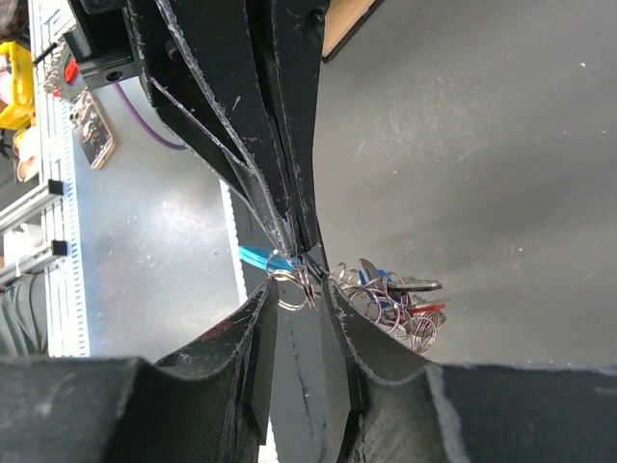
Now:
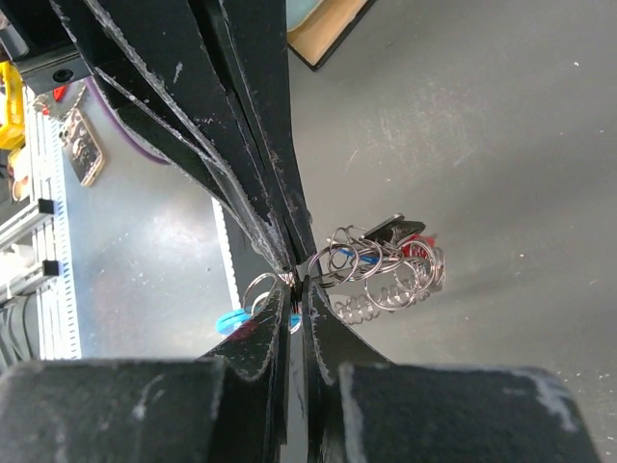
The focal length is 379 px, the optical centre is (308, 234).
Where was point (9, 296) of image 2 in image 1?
[17, 274]
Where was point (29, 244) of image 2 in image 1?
[38, 224]
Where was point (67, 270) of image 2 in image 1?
[75, 251]
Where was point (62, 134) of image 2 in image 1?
[72, 116]
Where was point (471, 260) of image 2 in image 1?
[472, 253]
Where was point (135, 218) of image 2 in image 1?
[144, 202]
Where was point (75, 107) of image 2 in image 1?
[86, 90]
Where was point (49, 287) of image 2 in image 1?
[57, 267]
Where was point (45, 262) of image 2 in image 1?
[54, 242]
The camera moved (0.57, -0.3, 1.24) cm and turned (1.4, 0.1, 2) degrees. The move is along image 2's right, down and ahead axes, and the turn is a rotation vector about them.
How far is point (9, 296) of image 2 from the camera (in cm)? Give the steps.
In image 1: (17, 274)
Lens distortion: small
With the camera's turn undone = (17, 274) rotated by (-1.4, -0.1, -2) degrees = (17, 294)
Parallax in x = 17 − 9 = 8 px, too small to triangulate
Depth ≈ 72.2 cm
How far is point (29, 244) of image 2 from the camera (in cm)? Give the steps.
In image 1: (38, 224)
Lens distortion: small
With the camera's turn undone = (38, 224) rotated by (-1.4, -0.1, -2) degrees = (37, 243)
Parallax in x = 37 − 29 = 8 px, too small to triangulate
Depth ≈ 75.0 cm
